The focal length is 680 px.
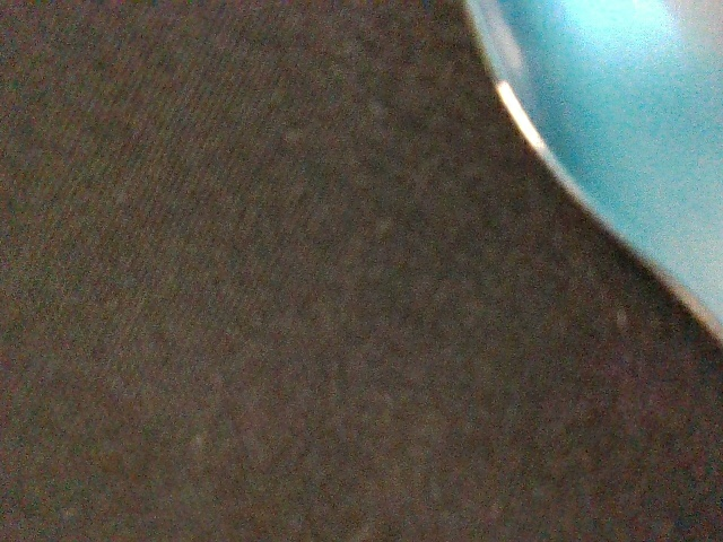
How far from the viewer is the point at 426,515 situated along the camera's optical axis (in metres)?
0.052

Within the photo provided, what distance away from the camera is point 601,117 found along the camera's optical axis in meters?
0.051

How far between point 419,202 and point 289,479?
0.023 m

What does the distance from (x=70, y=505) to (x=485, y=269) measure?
0.036m

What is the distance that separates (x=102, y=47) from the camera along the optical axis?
2.08 inches

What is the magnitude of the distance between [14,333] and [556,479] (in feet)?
0.140

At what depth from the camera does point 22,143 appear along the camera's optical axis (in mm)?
53

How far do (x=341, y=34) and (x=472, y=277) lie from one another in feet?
0.068

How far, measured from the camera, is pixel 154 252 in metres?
0.053

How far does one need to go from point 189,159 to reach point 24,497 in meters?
0.029

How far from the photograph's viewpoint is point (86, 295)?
0.053 metres

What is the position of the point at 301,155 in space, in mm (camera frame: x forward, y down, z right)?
(52, -9, -5)

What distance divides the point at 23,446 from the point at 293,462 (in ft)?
0.068

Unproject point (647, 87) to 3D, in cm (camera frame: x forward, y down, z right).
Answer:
(5.1, -1.4, 2.1)

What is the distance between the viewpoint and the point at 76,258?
5.3 centimetres

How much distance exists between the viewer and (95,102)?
0.053m

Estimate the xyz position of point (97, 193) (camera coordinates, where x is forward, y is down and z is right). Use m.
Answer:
(0.053, -0.006, -0.020)

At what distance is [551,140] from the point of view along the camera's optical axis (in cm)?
5.1
